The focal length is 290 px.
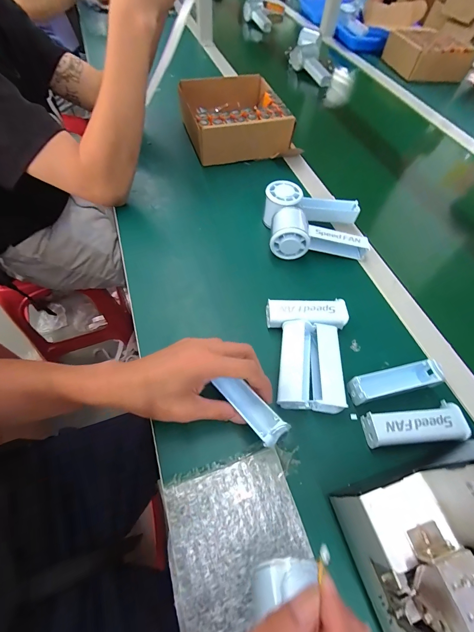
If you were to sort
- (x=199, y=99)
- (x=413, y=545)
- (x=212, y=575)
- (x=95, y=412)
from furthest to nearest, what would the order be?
(x=199, y=99)
(x=95, y=412)
(x=212, y=575)
(x=413, y=545)

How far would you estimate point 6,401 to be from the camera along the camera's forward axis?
0.32 meters

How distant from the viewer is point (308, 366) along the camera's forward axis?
33.6cm

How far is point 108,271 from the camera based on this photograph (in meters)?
0.73

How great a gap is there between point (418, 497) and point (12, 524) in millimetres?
432

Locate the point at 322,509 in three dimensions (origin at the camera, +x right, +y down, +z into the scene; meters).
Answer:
(0.082, 0.186, 0.280)

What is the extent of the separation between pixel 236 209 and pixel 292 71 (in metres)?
0.70

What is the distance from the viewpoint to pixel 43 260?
653mm

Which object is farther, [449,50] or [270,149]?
[449,50]

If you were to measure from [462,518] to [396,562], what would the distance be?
0.190 feet

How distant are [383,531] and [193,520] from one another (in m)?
0.16

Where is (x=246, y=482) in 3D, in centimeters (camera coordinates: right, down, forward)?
(0.9, 16.4, 28.7)

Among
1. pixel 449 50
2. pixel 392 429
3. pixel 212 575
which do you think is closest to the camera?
pixel 212 575

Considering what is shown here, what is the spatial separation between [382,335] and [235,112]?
469mm

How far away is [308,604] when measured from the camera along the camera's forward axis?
0.17 meters

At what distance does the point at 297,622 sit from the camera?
0.560 feet

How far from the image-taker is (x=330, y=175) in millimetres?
1535

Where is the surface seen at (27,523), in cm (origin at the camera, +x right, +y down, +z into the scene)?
(-25.1, 24.8, 35.0)

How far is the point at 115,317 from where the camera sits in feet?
3.67

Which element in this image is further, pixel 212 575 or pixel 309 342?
pixel 309 342

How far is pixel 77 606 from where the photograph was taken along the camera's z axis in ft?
1.11

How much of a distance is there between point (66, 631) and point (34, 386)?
0.28 metres

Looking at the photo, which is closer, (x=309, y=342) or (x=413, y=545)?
(x=413, y=545)
